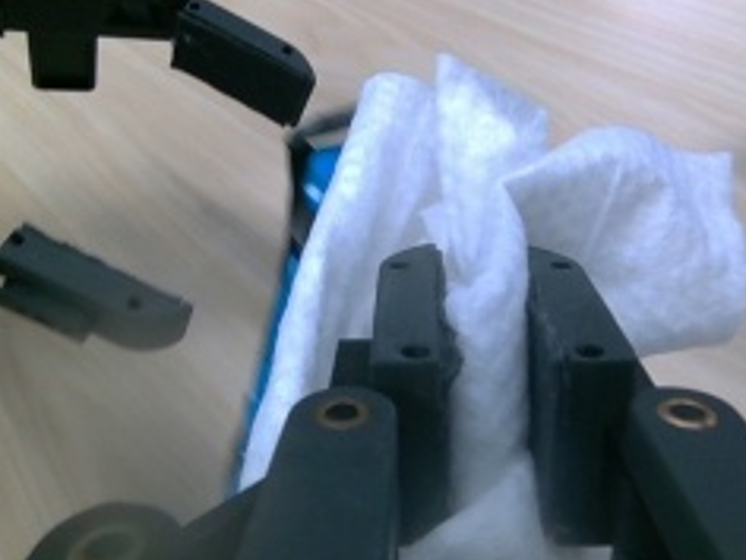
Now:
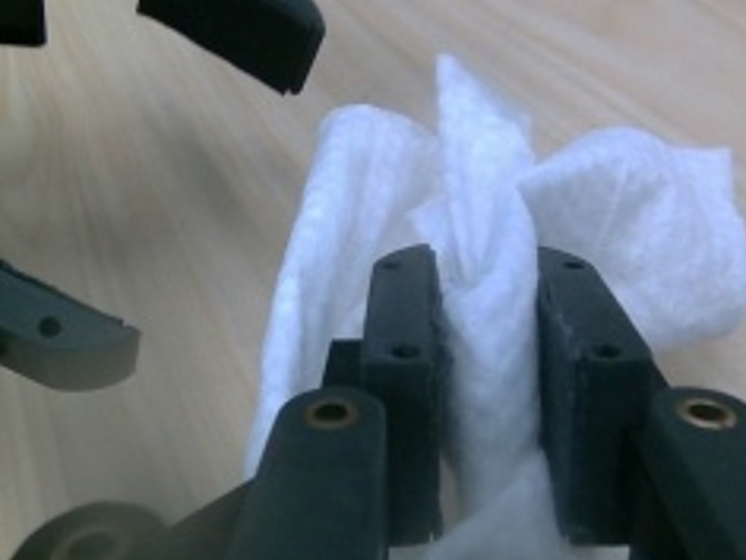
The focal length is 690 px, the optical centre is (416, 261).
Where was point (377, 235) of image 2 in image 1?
moved
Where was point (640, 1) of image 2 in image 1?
out of view
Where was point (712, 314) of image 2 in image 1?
moved
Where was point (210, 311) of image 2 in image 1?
[9, 173]
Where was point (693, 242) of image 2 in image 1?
moved
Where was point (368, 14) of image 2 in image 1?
hidden
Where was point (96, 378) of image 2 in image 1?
on the gripper
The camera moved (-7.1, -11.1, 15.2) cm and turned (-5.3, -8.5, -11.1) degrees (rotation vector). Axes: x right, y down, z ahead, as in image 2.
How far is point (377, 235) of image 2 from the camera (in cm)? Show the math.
Same point in image 1: it moved, so can't triangulate
Estimated depth ≈ 10.0 cm
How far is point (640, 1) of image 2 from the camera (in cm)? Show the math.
Same point in image 1: out of view, so can't triangulate
Estimated depth ≈ 20.1 cm
